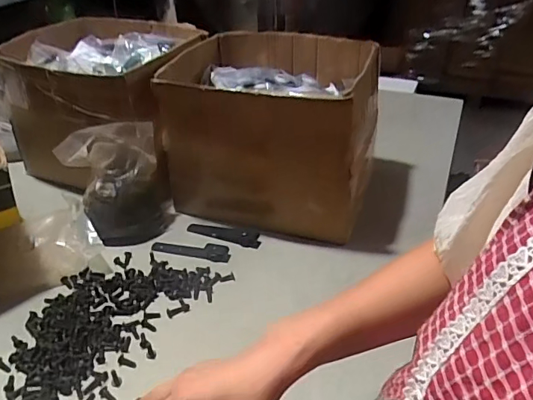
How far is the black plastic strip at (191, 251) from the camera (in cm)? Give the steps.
Opposite edges: (152, 244), (230, 257)
Physical span ~ 12.3 cm
Apparent span = sqrt((230 - 152)**2 + (257 - 244)**2) = 79 px
Focal length ~ 470 px
Depth = focal length * physical span / apparent span = 470 * 12.3 / 79 = 73.2 cm
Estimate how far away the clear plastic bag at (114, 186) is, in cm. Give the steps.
Opposite edges: (99, 125), (132, 245)
Physical span ~ 20.0 cm
Apparent span = sqrt((132 - 99)**2 + (245 - 125)**2) = 124 px
Depth = focal length * physical span / apparent span = 470 * 20.0 / 124 = 75.8 cm
